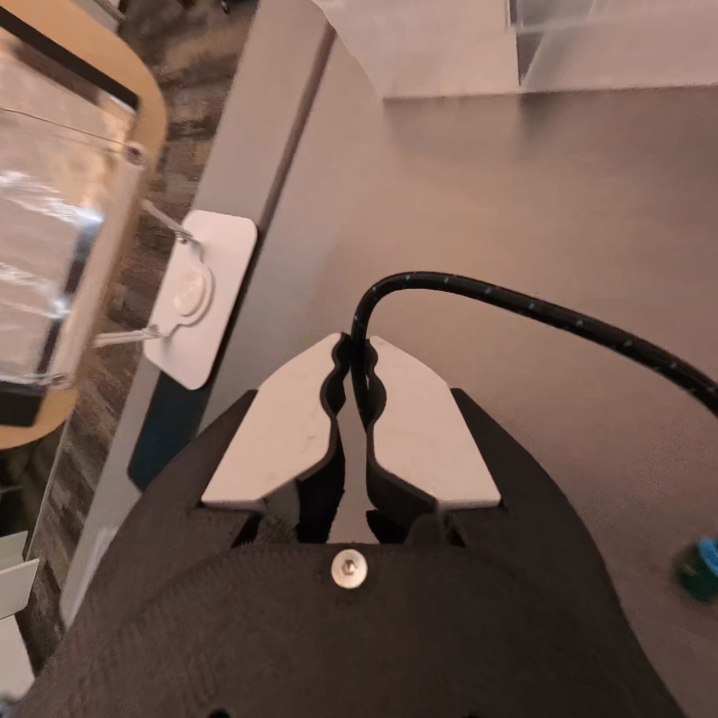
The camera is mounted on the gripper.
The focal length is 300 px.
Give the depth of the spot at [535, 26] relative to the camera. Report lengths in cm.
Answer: 18.6
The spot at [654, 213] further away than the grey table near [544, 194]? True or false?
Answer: false
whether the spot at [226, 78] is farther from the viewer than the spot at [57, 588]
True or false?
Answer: false
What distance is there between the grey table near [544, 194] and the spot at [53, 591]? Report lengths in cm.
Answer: 339.1
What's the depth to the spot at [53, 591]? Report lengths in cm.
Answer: 208.2
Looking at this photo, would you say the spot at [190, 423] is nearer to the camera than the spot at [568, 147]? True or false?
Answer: false
